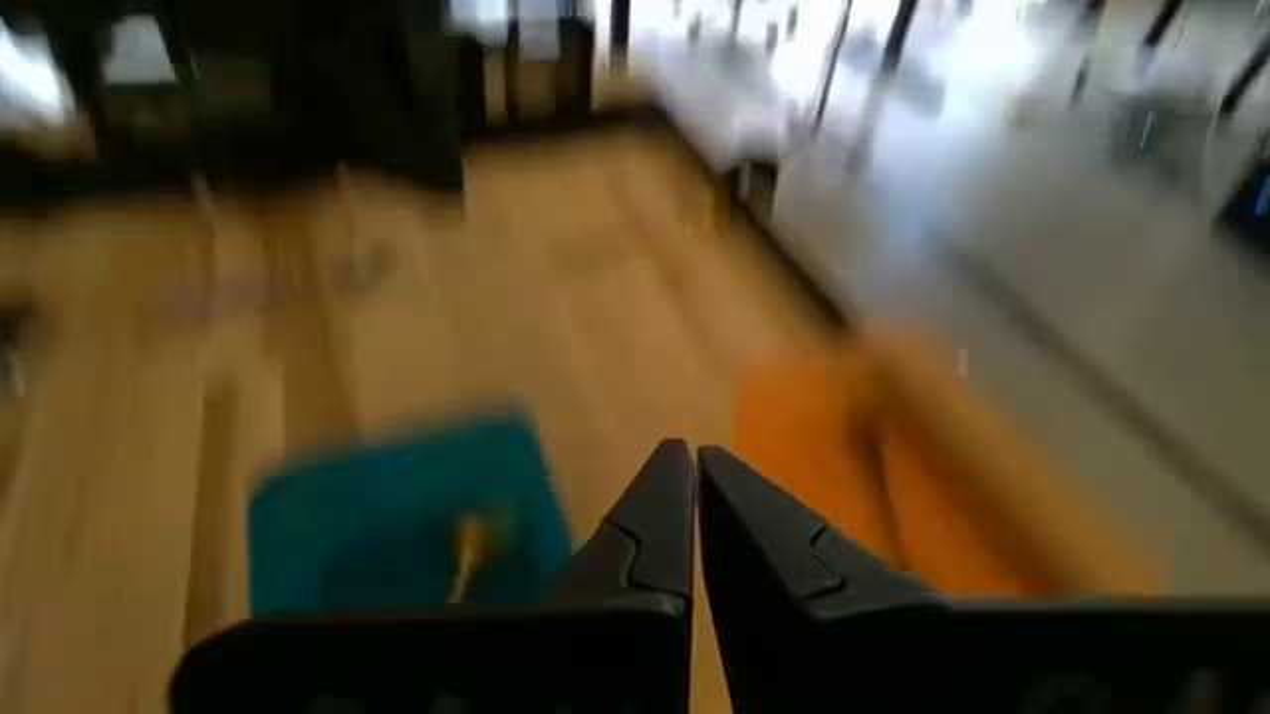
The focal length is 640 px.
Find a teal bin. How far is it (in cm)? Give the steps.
Position in the image: (354, 514)
Edge pixels: (249, 524), (558, 506)
Size in pixels = sqrt((558 - 249)^2 + (524 - 506)^2) = 310 px
Physical size ≈ 13.0 cm
Distance = focal length * physical size / size in pixels = 640 * 13.0 / 310 = 26.8 cm
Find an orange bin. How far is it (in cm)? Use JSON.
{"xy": [866, 427], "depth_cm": 40.9}
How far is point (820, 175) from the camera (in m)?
2.371
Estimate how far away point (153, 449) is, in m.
0.363
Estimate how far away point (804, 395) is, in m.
0.380
